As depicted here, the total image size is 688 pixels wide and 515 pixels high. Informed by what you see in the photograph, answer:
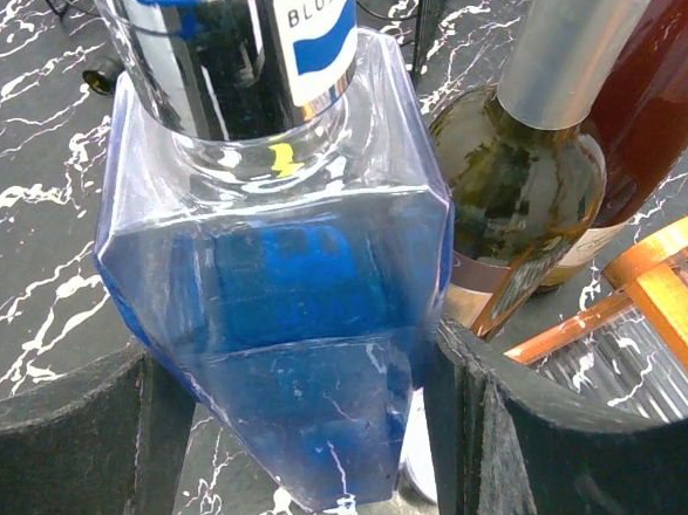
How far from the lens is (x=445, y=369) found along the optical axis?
11.5 cm

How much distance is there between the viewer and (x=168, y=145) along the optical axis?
0.082 metres

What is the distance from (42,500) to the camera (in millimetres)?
62

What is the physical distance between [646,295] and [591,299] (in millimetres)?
181

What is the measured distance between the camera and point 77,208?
40.8 centimetres

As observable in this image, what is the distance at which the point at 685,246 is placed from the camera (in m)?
0.193

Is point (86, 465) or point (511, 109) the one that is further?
point (511, 109)

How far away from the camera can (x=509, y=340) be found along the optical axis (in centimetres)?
35.7

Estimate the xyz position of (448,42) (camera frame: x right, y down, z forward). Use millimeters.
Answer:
(99, -204, 483)

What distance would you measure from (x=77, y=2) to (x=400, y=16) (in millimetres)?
327

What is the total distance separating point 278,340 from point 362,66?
5.3cm

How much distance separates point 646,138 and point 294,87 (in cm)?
21.4

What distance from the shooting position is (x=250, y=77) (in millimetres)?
63

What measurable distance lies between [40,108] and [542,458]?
1.695 feet

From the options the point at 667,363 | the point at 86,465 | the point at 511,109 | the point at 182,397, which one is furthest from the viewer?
the point at 667,363

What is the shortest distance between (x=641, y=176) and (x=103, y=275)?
24.7 centimetres

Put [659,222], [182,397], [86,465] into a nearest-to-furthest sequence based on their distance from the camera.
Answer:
[86,465]
[182,397]
[659,222]

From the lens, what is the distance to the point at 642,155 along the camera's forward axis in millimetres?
233

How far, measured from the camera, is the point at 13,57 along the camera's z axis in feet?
1.581

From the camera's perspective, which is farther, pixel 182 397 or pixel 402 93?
pixel 182 397

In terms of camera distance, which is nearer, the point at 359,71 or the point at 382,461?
the point at 359,71

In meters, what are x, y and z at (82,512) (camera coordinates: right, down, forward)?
(-0.038, 0.037, 0.072)

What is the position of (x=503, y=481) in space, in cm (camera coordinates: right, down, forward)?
(2.5, 3.5, 7.8)
